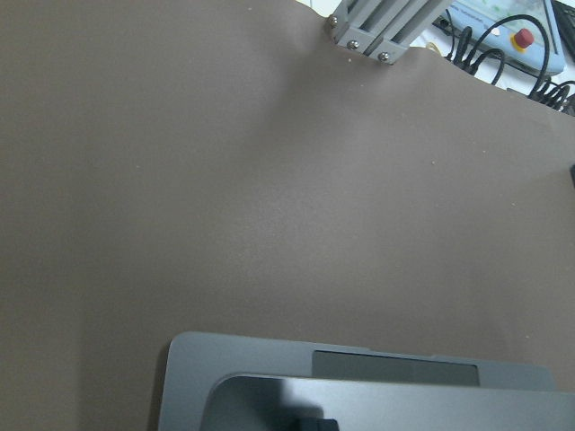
### which is nearer, pixel (475,215) or pixel (216,195)
pixel (216,195)

### Which one's nearer, pixel (30,159) or pixel (393,117)?
pixel (30,159)

### Could you estimate how far pixel (490,354) is from the camera in centimetres? A rough figure will do. Write numbers in words.
thirty-three centimetres

### Please estimate how far pixel (30,159) lies from pixel (490,354). In centimetres, please. A rough figure will do. Write numbers in words.
thirty-four centimetres

### Estimate how far from the lens pixel (436,234) is. In centimetres, please. A rough figure will do. Write numbers in words.
thirty-four centimetres

### Now find how far pixel (293,246) is from pixel (475,215). In centimetres, please. A rough figure will do. Write numbers in words.
nineteen centimetres

### Can you tell how far pixel (293,246) is from the camera in centimetres? A rough figure will do. Write numbers in words.
twenty-eight centimetres

### Not the pixel distance, the real one: how far is pixel (436,234) from pixel (393,117) in centimetres? A rough figure will do. Write numbers in words.
eleven centimetres

